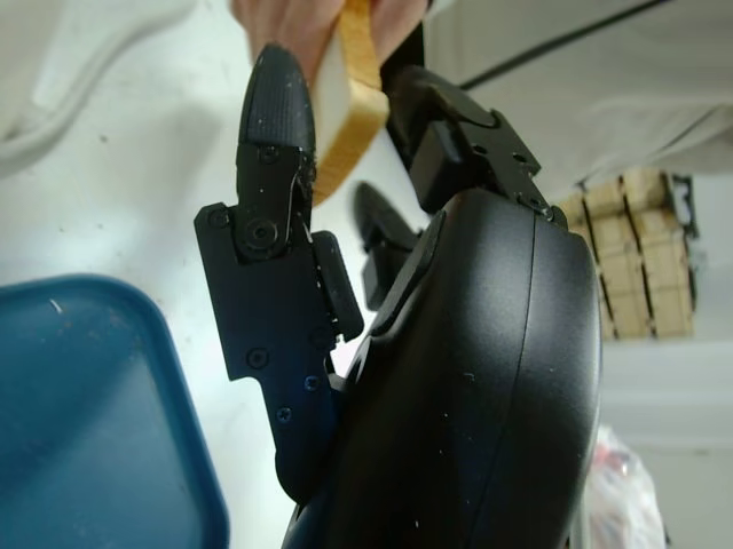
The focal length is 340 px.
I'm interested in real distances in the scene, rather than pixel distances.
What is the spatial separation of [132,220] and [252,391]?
127mm

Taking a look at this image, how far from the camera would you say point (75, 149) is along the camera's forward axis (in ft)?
0.581

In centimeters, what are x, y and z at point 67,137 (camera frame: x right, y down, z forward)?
(-14.8, -6.7, 17.5)

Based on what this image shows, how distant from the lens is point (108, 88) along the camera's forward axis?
19.9 centimetres

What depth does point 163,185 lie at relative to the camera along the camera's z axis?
21.3cm

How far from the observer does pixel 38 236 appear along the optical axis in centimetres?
15.6

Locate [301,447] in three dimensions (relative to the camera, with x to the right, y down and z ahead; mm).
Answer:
(-10, 35, 67)

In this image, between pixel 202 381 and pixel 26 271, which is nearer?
pixel 26 271

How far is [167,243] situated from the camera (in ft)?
0.676

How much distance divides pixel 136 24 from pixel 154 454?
262 millimetres

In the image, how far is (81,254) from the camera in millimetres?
168

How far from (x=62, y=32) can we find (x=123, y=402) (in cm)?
20.2

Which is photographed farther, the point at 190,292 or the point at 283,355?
the point at 190,292

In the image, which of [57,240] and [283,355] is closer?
[283,355]

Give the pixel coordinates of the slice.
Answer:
(351,104)

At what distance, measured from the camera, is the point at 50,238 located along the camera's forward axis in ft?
0.523

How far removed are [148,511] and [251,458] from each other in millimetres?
63

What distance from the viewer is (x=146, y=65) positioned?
0.221 meters
